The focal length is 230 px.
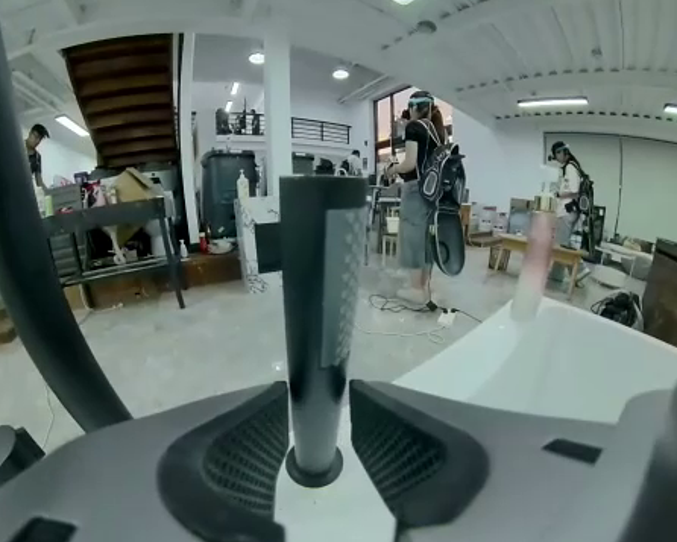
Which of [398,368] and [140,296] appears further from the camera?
[140,296]

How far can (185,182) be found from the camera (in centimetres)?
185.8

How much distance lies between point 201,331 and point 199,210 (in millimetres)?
1506

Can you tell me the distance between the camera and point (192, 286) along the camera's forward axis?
1888mm

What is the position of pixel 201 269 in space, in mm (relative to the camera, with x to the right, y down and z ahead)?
(-1275, -17, 1903)

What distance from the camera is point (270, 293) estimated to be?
184.4cm

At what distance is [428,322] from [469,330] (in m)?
0.263

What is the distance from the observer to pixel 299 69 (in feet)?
16.614

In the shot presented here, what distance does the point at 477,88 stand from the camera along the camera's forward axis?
302.6 cm

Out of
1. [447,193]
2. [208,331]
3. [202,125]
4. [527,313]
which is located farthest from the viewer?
[202,125]

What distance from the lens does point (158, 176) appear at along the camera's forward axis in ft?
7.120

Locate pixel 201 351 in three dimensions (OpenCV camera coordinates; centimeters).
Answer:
(-74.4, 44.4, 107.7)

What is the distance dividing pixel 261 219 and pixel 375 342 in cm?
122.8

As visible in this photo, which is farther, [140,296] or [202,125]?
[202,125]

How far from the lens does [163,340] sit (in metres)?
1.109

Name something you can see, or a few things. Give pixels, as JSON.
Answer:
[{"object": "holder", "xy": [316, 469]}]

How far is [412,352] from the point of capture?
3.774ft

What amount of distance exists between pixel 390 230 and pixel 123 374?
2711 mm
